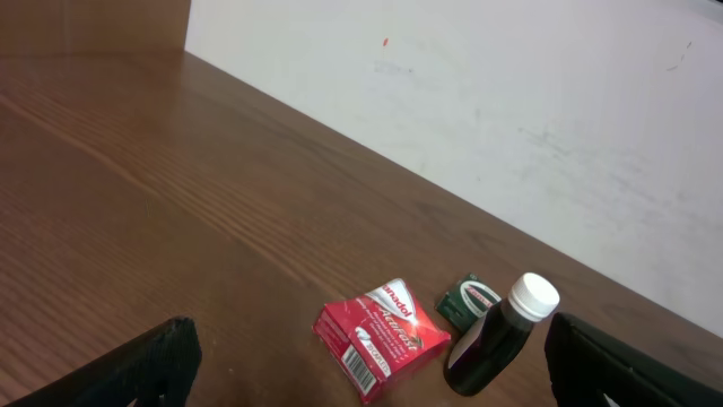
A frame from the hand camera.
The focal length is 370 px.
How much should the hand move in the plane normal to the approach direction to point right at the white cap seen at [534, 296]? right by 12.0 centimeters, down by 9.9 centimeters
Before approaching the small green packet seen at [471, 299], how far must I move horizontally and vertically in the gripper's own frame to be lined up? right by 10.7 centimeters, down by 17.1 centimeters
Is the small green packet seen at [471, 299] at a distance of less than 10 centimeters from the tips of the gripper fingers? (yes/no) no
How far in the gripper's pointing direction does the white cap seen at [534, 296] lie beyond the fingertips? around 13.2 centimeters
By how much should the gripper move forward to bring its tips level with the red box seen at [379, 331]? around 13.2 centimeters
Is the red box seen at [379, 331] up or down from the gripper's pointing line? down
